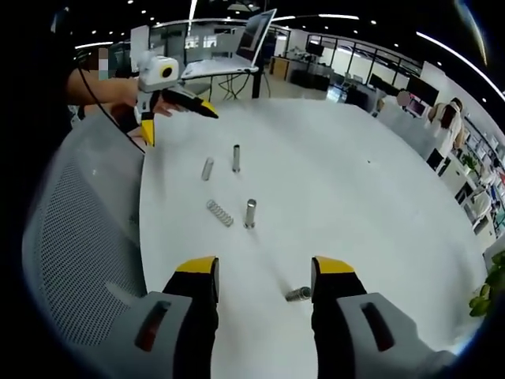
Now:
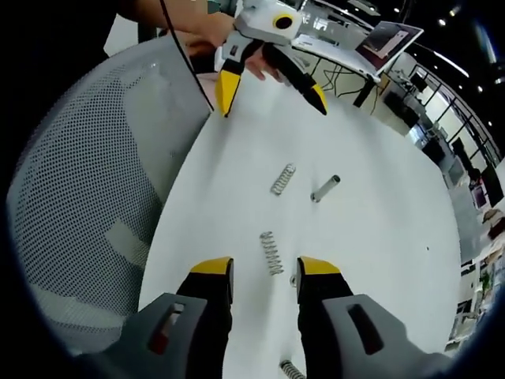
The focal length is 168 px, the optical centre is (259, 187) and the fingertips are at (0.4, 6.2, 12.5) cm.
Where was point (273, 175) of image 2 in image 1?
[200, 171]
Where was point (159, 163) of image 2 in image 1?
[124, 210]
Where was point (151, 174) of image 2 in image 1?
[121, 220]
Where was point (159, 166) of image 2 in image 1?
[124, 212]
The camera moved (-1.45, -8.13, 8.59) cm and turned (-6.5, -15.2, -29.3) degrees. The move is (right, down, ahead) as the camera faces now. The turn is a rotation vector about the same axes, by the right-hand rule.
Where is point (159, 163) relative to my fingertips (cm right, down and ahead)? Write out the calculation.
Match in image 1: (124, 210)
Lens distortion: too large to triangulate
Estimated depth ≈ 20.1 cm
Right of the camera ≈ -13.8 cm
Down from the camera ≈ -3.3 cm
From the fingertips = (right, down, depth) - fingertips = (-13.8, -3.3, 20.1) - (0.4, 6.2, 12.5) = (-14.2, -9.5, 7.6) cm
Between the fingers? no
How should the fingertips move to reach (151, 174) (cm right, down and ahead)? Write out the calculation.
Match in image 1: (121, 220)
Lens distortion: too large to triangulate
Estimated depth ≈ 19.0 cm
Right of the camera ≈ -14.4 cm
Down from the camera ≈ -1.8 cm
From the fingertips = (right, down, depth) - fingertips = (-14.4, -1.8, 19.0) - (0.4, 6.2, 12.5) = (-14.8, -8.0, 6.5) cm
Between the fingers? no
